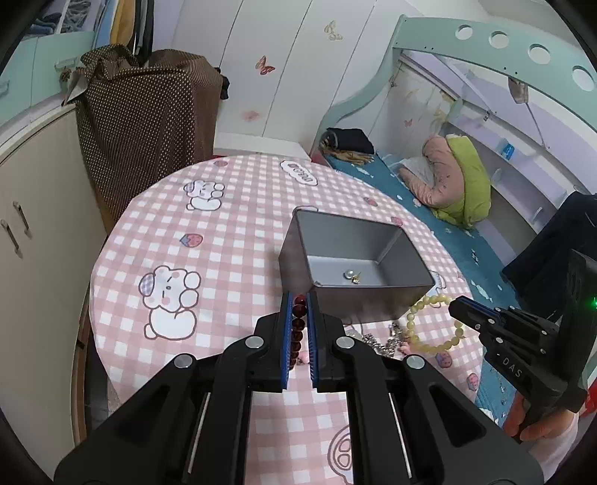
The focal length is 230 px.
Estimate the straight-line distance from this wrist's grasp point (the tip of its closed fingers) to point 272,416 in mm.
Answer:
103

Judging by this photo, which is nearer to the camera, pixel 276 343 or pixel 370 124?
pixel 276 343

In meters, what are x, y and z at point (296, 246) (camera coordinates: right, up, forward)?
(-0.002, -0.006, 0.206)

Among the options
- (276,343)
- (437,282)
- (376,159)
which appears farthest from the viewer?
(376,159)

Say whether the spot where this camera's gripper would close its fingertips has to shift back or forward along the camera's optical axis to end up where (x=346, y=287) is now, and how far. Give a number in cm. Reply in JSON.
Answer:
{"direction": "forward", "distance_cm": 4.1}

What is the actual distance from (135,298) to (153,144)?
26.05 inches

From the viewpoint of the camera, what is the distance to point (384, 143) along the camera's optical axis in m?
1.685

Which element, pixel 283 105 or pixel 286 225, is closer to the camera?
pixel 286 225

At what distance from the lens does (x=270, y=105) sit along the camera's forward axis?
51.64 inches

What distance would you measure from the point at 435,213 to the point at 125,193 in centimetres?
168.5

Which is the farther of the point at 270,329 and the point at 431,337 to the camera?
the point at 431,337

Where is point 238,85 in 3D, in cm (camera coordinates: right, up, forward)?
(-37.7, 96.4, 115.4)

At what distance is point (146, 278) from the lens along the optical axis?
0.188 metres

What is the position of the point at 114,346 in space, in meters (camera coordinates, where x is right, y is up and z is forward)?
(-0.155, -0.089, 0.130)

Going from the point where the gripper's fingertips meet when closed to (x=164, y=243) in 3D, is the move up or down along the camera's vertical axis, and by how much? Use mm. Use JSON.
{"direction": "up", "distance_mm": 31}

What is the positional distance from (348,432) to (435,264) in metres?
0.323

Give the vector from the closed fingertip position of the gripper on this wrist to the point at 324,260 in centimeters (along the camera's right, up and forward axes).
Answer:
(3.2, 1.0, 15.2)

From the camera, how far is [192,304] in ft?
0.619

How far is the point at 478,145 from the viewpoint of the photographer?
129.3 cm

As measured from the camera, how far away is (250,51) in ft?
3.303

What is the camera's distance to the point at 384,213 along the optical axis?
1.424ft

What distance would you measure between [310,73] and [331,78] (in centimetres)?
15.4

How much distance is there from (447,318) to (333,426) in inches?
9.06

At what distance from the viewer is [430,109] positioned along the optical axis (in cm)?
150.4

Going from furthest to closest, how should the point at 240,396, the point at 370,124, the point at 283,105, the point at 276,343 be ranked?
1. the point at 370,124
2. the point at 283,105
3. the point at 276,343
4. the point at 240,396

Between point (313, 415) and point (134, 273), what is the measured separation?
8.32 inches

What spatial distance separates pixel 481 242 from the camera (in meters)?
1.295
